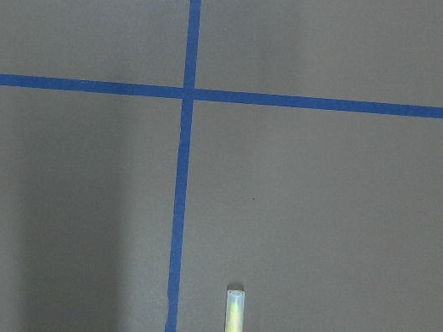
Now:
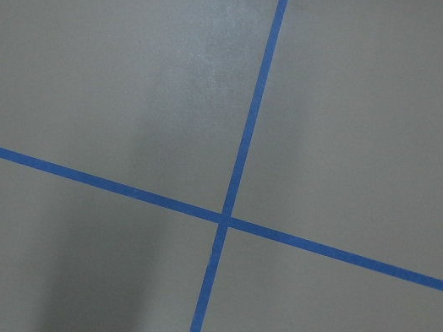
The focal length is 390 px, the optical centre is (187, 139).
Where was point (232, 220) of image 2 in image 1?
[196, 92]
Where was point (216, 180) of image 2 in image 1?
[171, 51]
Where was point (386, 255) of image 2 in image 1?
[370, 93]
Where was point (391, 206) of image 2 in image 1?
[370, 39]
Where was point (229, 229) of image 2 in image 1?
[195, 102]
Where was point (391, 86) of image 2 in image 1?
out of view
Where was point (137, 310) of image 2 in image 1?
[115, 204]
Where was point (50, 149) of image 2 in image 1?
out of view
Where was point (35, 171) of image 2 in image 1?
out of view
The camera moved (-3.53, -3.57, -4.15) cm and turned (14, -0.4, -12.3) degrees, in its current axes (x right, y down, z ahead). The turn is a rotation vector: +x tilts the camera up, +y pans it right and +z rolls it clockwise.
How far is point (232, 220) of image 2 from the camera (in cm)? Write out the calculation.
Same point in image 1: (196, 92)
Lens distortion: small
Corrected for the turn = (196, 92) rotated by (-14, 0.4, 12.3) degrees = (198, 190)
Parallax in x = 198 − 232 = -34 px
Pixels from centre = 198 − 187 = 11 px
Depth = (focal length × move right − pixels from centre × move ahead) / parallax = (390 × (-3.53) − 11 × (-4.15)) / (-34) = (-1376.7 − (-45.65)) / (-34) = -1331.05 / (-34) = 39.1 cm
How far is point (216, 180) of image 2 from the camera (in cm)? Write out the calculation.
Same point in image 1: (171, 51)
Lens distortion: small
Corrected for the turn = (171, 51) rotated by (-14, 0.4, 12.3) degrees = (183, 146)
Parallax in y = 146 − 180 = -34 px
Pixels from centre = 146 − 139 = 7 px
Depth = (focal length × move down − pixels from centre × move ahead) / parallax = (390 × (-3.57) − 7 × (-4.15)) / (-34) = (-1392.3 − (-29.05)) / (-34) = -1363.25 / (-34) = 40.1 cm
